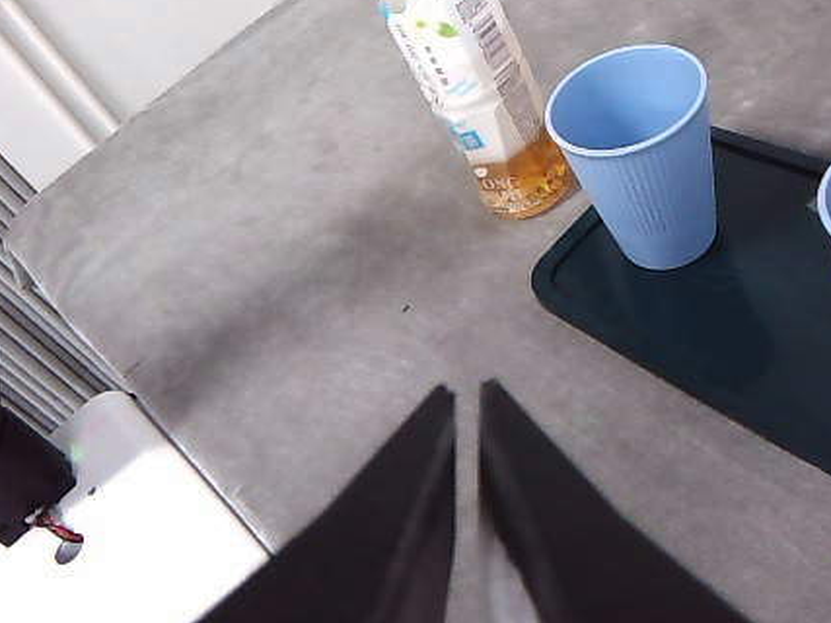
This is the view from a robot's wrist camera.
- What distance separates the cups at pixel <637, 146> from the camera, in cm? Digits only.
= 41.8
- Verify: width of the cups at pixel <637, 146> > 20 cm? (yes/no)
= No.
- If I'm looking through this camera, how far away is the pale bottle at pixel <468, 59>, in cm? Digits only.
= 49.2
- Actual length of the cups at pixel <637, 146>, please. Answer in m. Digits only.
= 0.122
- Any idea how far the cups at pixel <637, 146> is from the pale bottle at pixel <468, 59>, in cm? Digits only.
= 12.2
